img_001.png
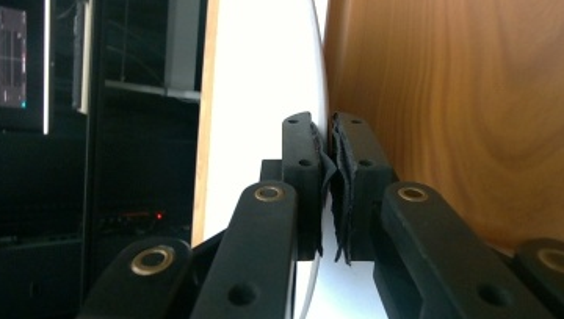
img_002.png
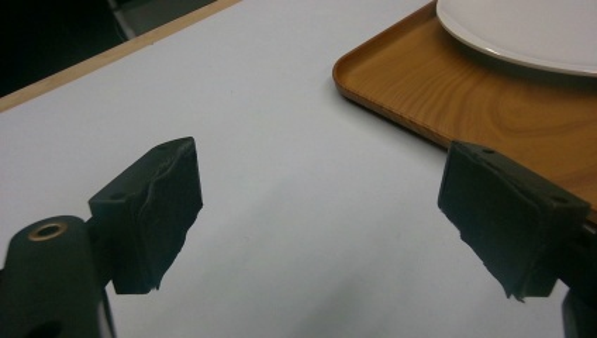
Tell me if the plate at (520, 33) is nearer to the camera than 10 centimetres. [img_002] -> No.
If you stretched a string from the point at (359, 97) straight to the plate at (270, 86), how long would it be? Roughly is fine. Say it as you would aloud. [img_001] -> Twelve centimetres.
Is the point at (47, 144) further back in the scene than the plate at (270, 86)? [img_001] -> Yes.
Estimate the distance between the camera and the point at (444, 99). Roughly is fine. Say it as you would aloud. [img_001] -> Seventeen centimetres.
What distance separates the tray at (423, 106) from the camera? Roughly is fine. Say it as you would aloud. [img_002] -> Twenty-one centimetres.
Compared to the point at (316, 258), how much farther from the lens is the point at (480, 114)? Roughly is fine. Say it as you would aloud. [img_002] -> Four centimetres.
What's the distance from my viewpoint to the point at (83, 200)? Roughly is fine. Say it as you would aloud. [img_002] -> Twenty centimetres.
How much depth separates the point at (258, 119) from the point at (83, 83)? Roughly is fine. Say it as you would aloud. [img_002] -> Ten centimetres.
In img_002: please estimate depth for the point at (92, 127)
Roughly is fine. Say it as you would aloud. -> Twenty-six centimetres.
